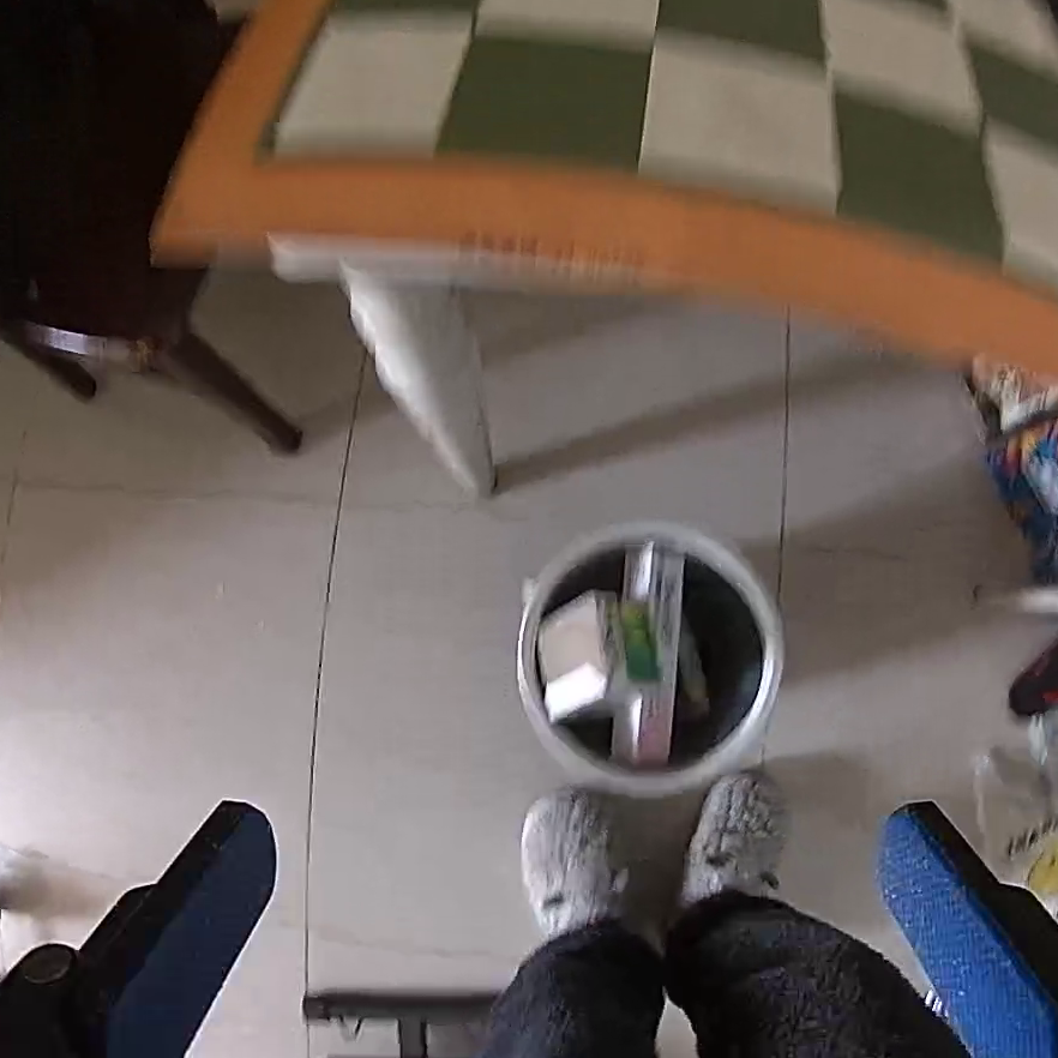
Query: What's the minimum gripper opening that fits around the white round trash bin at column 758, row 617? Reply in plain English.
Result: To fit around the white round trash bin at column 758, row 617, the fingers should spread 25.6 cm.
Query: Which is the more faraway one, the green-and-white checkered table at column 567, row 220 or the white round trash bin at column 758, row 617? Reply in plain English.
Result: For the green-and-white checkered table at column 567, row 220 versus the white round trash bin at column 758, row 617, the deeper object is the white round trash bin.
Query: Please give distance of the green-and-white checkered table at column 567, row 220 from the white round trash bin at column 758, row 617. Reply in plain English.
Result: The green-and-white checkered table at column 567, row 220 and the white round trash bin at column 758, row 617 are 52.5 cm apart.
